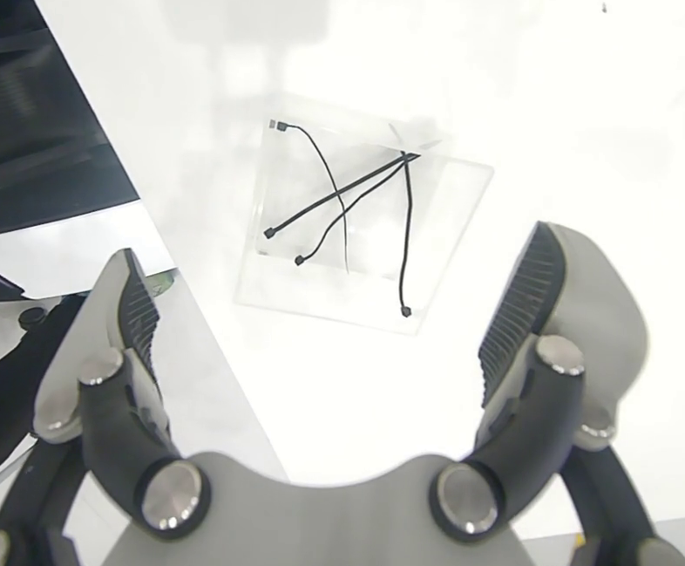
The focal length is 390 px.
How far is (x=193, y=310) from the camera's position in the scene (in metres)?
1.083

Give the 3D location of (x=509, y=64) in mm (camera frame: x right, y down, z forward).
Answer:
(75, -100, 164)

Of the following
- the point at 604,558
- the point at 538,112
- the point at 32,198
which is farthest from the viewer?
the point at 32,198

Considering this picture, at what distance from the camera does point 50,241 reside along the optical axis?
548 millimetres

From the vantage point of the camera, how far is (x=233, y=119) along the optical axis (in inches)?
6.79

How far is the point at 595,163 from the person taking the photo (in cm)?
19.5

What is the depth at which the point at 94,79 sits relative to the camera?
158 mm

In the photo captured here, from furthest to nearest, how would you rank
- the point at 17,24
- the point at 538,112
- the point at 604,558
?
the point at 17,24 > the point at 538,112 > the point at 604,558

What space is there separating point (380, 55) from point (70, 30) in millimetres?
135

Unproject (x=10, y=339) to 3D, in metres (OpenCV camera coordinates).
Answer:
(-0.942, 0.151, 1.098)

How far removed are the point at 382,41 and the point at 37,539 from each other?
18.5 centimetres

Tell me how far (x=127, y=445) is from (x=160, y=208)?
154 mm

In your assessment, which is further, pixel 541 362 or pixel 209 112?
pixel 209 112

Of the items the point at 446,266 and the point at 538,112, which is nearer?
the point at 538,112

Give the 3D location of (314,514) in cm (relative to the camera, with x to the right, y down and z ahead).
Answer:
(-0.4, 3.3, 6.3)

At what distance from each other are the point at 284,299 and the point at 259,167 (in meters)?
0.084

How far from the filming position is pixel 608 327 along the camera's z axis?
87 mm

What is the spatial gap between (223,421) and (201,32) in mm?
1374

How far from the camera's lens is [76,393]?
3.25 inches

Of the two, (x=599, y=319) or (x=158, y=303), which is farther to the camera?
(x=158, y=303)

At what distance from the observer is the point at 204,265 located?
0.722 feet

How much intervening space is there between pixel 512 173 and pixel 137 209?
0.505 meters

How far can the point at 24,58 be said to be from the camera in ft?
1.454
